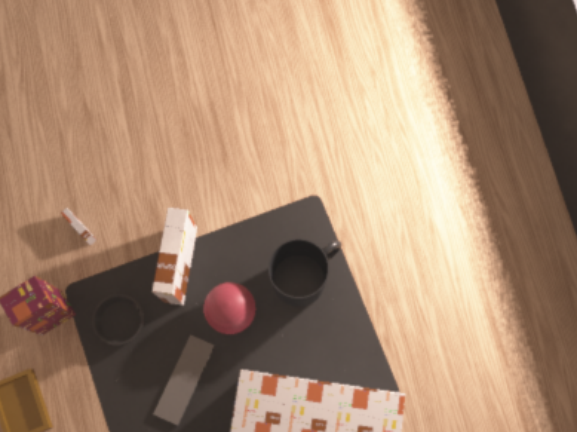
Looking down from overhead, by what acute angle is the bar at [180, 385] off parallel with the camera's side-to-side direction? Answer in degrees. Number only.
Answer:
66
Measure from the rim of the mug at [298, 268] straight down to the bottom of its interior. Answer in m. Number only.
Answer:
0.069
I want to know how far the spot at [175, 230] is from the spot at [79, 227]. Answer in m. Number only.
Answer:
0.150
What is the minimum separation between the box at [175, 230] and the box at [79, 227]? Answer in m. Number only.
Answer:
0.108
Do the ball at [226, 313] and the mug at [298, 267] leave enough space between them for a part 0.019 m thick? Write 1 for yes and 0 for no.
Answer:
1
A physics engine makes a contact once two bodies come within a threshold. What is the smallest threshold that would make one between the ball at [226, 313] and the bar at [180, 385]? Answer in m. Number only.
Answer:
0.023
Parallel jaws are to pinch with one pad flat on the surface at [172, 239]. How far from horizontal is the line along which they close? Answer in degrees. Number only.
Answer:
89
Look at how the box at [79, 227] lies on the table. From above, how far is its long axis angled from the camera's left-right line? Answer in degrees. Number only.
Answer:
47
